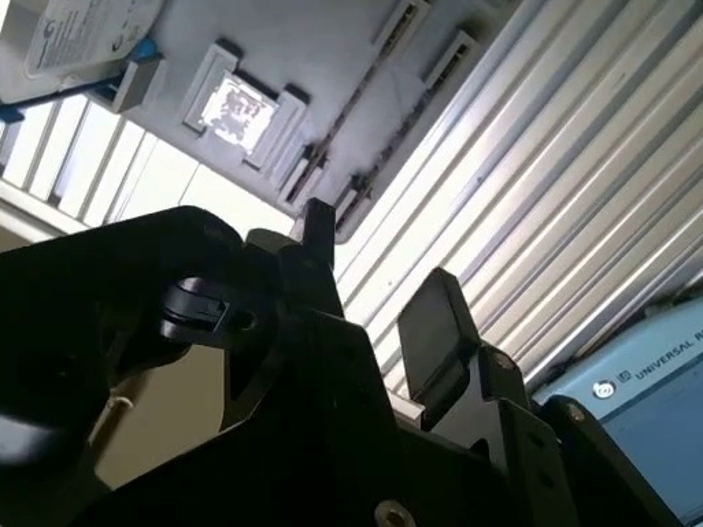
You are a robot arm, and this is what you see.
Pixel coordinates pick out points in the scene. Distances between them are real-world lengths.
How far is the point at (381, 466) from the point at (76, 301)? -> 5 cm
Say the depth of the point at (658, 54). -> 32 cm
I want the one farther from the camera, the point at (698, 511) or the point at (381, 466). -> The point at (698, 511)
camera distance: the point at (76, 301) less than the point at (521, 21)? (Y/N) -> Y
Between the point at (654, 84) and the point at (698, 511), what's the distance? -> 37 cm
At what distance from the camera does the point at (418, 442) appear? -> 9 cm
